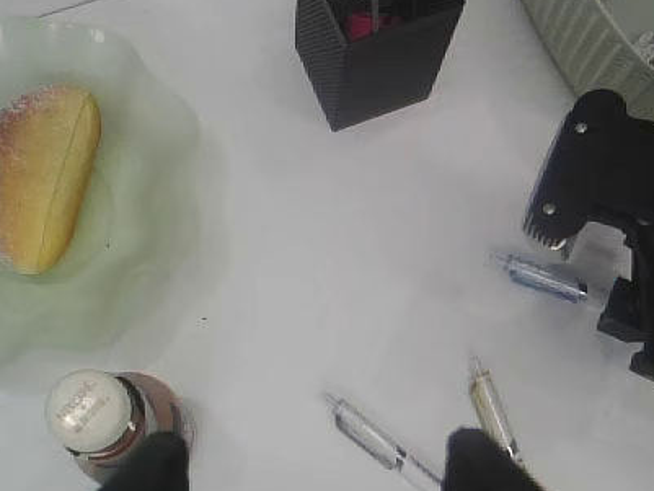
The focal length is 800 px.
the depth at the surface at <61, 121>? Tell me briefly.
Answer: Somewhere near 469 mm.
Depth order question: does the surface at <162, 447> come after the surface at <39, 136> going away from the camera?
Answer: Nope
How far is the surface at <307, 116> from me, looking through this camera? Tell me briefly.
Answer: I'd say 544 mm.
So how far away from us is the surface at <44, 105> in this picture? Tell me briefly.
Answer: It's roughly 470 mm from the lens.
